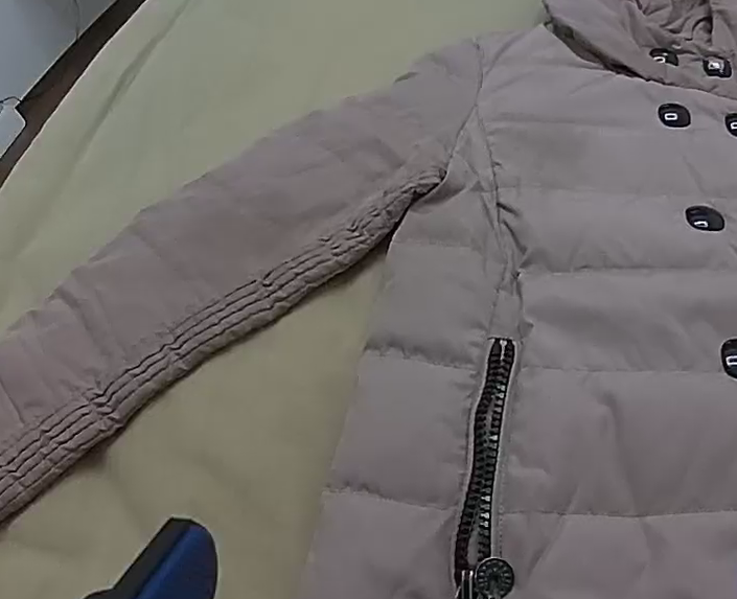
- lens-to-spot at 273,244 distance: 408 mm
- lens-to-spot at 692,318 distance: 312 mm
- lens-to-spot at 464,442 distance: 299 mm
